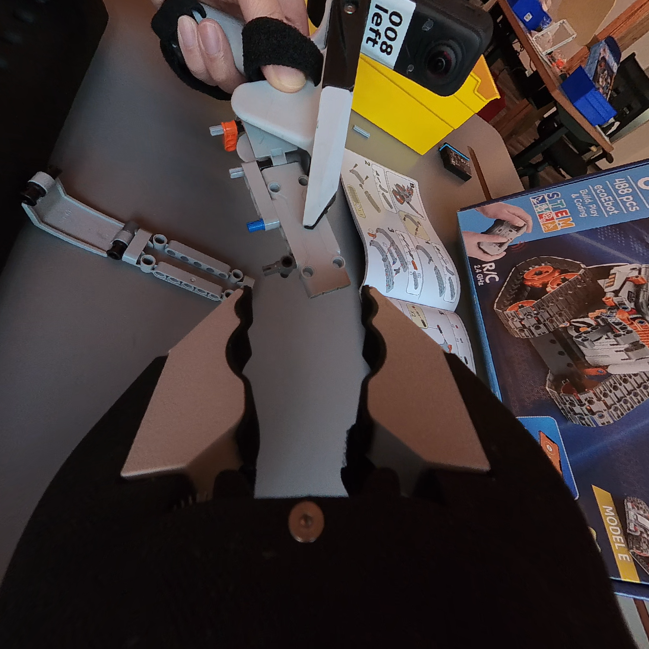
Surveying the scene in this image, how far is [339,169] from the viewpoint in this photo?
0.15 metres

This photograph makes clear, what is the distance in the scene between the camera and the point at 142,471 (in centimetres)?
6.1

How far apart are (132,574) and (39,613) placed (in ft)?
0.05

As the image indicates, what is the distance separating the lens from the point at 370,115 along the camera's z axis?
0.37 metres

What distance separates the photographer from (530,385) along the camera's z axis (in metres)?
0.24

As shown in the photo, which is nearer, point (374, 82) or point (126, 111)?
point (126, 111)

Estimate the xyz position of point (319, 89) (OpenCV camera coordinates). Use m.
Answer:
(-0.003, -0.122, 0.150)

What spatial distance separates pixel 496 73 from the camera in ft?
8.75

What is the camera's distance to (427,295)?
0.954 ft

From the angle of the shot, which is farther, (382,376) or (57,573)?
(382,376)

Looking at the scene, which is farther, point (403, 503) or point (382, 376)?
point (382, 376)

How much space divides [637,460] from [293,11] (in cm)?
34.8

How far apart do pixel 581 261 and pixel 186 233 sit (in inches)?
12.60

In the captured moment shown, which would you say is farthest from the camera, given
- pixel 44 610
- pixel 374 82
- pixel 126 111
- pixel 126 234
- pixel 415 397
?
pixel 374 82

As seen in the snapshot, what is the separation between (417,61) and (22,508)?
12.62 inches

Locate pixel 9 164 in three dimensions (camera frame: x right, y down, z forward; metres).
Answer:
(-0.148, -0.075, 0.131)

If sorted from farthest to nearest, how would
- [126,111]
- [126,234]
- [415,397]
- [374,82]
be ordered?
1. [374,82]
2. [126,111]
3. [126,234]
4. [415,397]

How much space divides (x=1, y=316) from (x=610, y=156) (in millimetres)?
3471

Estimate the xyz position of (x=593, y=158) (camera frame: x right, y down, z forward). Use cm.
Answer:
(224.9, -139.8, 256.9)

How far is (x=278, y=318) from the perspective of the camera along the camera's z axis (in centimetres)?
20.4

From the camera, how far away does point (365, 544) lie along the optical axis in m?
0.05

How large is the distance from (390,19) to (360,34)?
0.08 meters

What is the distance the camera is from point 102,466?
6.1 cm
